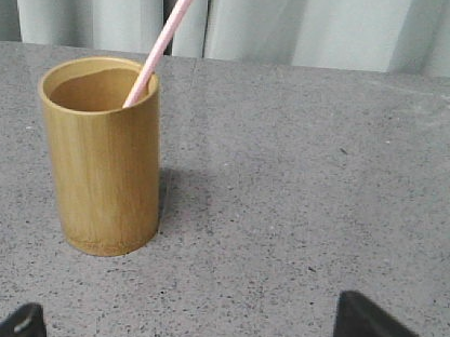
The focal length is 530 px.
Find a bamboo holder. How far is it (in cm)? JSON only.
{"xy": [102, 156], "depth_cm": 34.8}
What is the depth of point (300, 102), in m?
0.615
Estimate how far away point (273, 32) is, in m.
0.694
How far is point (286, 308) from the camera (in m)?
0.381
